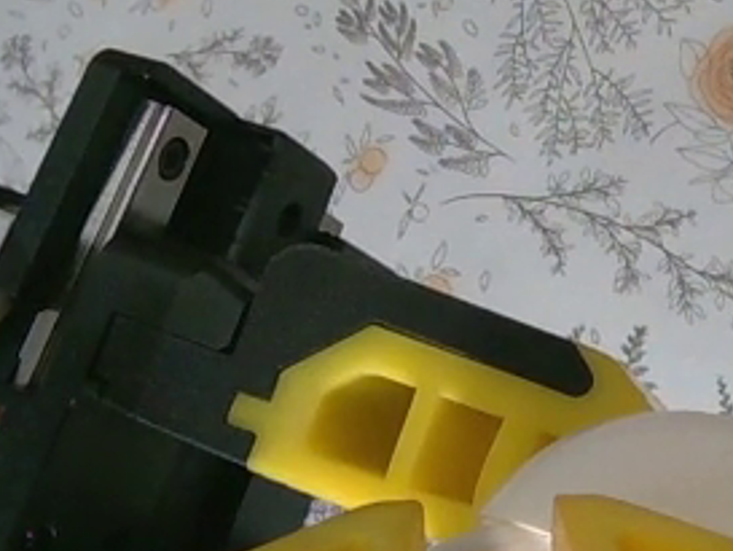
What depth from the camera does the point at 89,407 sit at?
0.14 m

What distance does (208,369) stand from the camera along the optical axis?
0.13m

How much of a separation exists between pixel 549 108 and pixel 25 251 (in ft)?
0.84

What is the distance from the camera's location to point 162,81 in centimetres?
13.9

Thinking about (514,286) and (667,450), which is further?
(514,286)

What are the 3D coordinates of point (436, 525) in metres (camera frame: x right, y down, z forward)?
(0.008, 0.028, 0.123)

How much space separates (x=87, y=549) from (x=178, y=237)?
0.04 meters

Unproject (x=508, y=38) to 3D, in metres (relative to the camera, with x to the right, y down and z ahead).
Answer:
(0.052, -0.087, 0.376)

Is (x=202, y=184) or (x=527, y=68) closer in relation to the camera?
(x=202, y=184)

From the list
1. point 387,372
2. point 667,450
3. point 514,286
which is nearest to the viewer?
point 667,450

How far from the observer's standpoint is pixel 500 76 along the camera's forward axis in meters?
0.37

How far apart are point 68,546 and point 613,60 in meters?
0.27

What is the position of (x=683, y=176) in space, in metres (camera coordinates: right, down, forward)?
(0.103, -0.032, 0.332)

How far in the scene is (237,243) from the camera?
15.2 cm

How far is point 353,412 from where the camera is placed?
0.13m

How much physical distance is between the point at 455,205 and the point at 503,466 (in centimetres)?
24.9

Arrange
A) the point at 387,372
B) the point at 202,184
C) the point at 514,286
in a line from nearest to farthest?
the point at 387,372 < the point at 202,184 < the point at 514,286

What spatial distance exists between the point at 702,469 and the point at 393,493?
0.126ft

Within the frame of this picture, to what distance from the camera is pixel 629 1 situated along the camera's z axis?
1.177ft

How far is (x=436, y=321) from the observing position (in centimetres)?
12.5

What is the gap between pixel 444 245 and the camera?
36.3 cm

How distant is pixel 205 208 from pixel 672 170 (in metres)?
0.22
